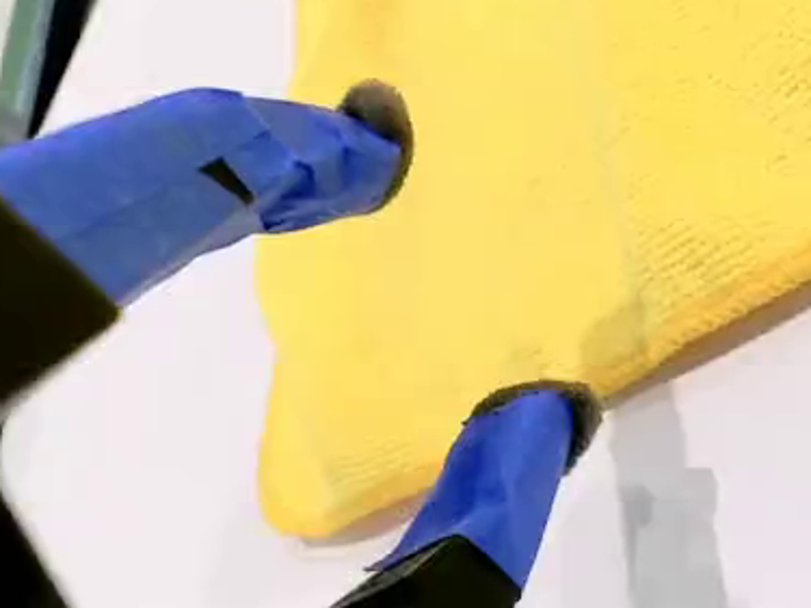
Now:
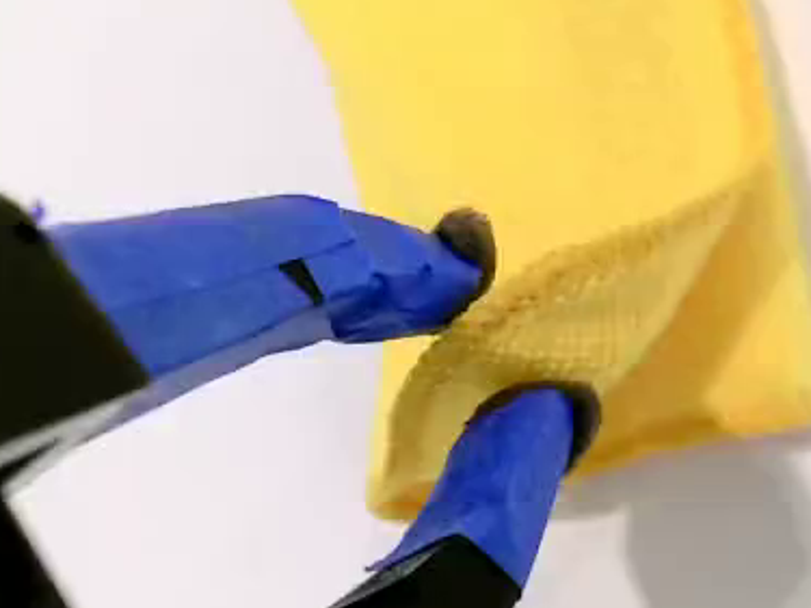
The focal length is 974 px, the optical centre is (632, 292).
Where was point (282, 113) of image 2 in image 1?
[179, 326]
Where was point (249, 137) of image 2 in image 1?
[155, 347]
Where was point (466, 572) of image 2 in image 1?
on the gripper
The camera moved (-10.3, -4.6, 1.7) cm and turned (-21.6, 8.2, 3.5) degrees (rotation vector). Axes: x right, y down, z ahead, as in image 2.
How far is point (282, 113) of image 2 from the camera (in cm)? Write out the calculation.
In image 1: (179, 326)
Lens distortion: small
Corrected for the turn = (179, 326) rotated by (21.6, -8.2, -3.5) degrees = (-47, -31)
Shift in x = -47 − 282 = -329 px
Pixels from centre = -47 − 632 = -679 px
Depth = (focal length × move right − pixels from centre × move ahead) / shift = (974 × (-10.3) − (-679) × 1.7) / (-329) = (-10032.2 − (-1154.3)) / (-329) = -8877.9 / (-329) = 27.0 cm
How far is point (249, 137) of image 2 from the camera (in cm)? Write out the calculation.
In image 1: (155, 347)
Lens distortion: small
Corrected for the turn = (155, 347) rotated by (21.6, -8.2, -3.5) degrees = (-70, -5)
Shift in x = -70 − 249 = -319 px
Pixels from centre = -70 − 632 = -702 px
Depth = (focal length × move right − pixels from centre × move ahead) / shift = (974 × (-10.3) − (-702) × 1.7) / (-319) = (-10032.2 − (-1193.4)) / (-319) = -8838.8 / (-319) = 27.7 cm
